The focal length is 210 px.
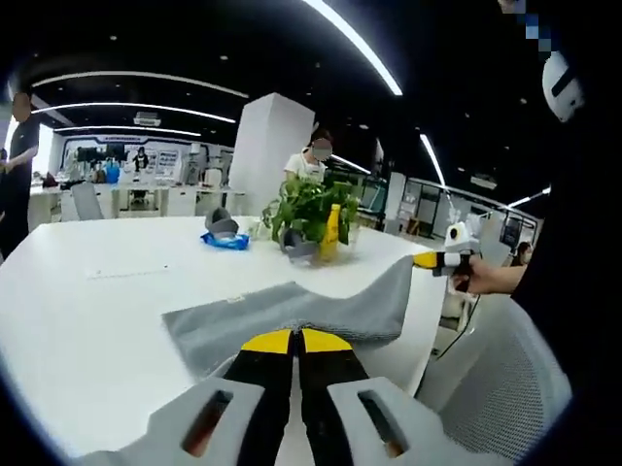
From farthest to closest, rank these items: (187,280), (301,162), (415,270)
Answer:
(301,162), (415,270), (187,280)

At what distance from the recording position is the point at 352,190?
2.611ft

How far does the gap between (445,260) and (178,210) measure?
113.49 inches

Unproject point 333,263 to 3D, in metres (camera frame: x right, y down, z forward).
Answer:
(0.112, 0.102, 0.756)

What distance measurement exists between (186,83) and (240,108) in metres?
1.574

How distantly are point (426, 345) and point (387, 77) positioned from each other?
2.622 meters

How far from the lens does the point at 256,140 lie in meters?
3.311

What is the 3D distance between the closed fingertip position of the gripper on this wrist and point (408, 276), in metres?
0.216

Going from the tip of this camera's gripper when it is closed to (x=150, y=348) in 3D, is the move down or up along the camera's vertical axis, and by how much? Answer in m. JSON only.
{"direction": "down", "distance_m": 0.118}

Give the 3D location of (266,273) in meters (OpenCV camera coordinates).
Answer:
(-0.105, 0.106, 0.572)

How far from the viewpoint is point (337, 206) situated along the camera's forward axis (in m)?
0.716

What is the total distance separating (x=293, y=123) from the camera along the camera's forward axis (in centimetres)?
341.9

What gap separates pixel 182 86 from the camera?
277.3 centimetres

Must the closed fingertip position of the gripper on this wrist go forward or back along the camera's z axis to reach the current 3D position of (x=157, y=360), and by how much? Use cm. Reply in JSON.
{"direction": "forward", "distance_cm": 7.1}

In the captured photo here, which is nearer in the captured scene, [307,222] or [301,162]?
[307,222]

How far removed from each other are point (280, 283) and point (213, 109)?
5.236 metres

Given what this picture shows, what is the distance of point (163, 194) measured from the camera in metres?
2.514

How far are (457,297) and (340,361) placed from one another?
115.0 centimetres

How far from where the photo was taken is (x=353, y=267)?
752 mm

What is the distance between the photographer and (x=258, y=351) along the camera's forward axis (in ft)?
0.261

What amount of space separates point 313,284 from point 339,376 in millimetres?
504

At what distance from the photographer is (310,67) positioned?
2.243 metres

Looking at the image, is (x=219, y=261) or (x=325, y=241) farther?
(x=325, y=241)

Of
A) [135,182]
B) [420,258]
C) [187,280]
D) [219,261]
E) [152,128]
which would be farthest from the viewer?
[152,128]

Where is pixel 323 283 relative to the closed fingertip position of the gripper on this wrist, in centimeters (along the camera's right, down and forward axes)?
(5.8, 8.6, 45.0)

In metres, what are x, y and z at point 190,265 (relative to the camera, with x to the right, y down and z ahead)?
(-0.315, 0.082, 0.506)

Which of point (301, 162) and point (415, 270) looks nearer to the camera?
point (415, 270)
